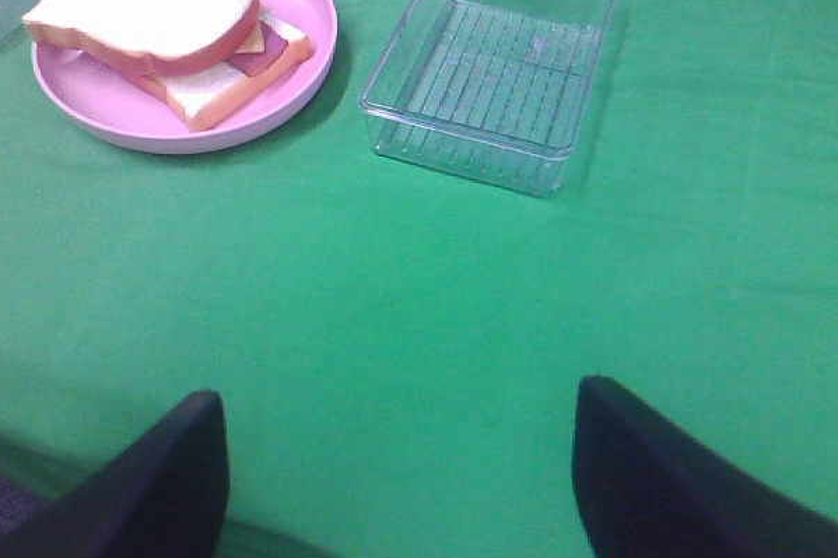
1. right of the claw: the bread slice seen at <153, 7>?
No.
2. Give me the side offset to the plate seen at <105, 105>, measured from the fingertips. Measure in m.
Left by 0.18 m.
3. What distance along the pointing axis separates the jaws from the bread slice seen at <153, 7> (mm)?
About 398 mm.
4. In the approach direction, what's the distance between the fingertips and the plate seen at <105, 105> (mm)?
About 378 mm.
